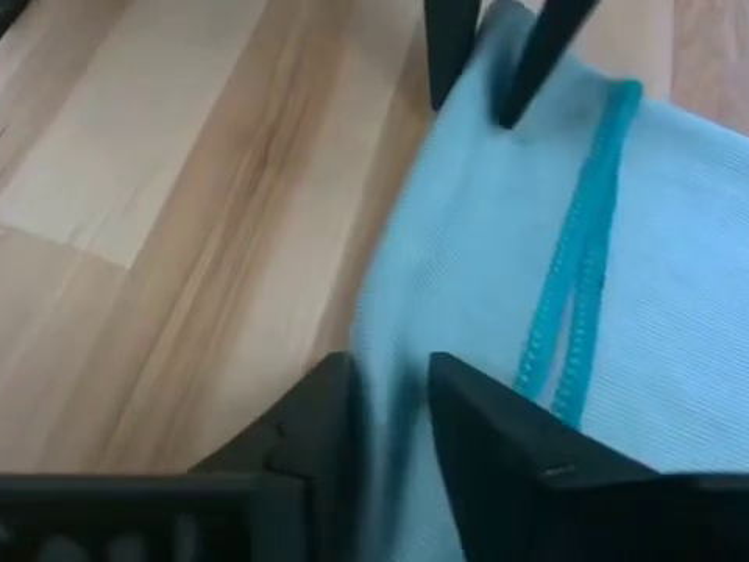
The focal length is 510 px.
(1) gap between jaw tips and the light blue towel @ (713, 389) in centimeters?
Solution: 8.5 cm
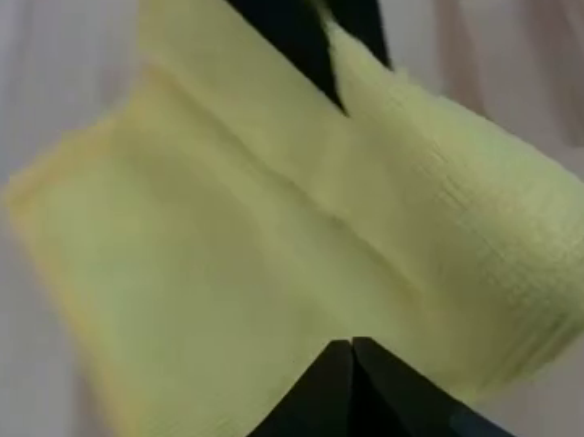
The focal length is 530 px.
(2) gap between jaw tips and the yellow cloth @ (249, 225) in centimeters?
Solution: 5.9 cm
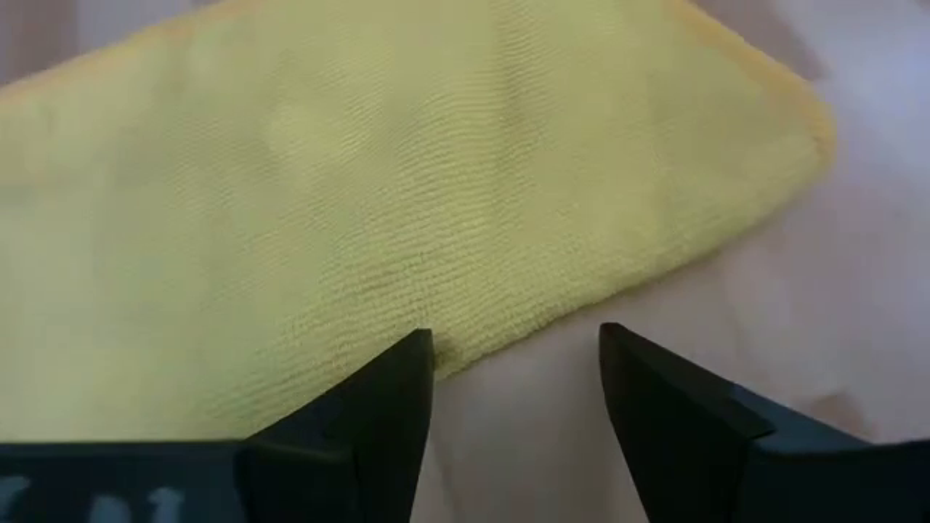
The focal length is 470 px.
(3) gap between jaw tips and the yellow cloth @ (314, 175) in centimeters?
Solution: 7.0 cm
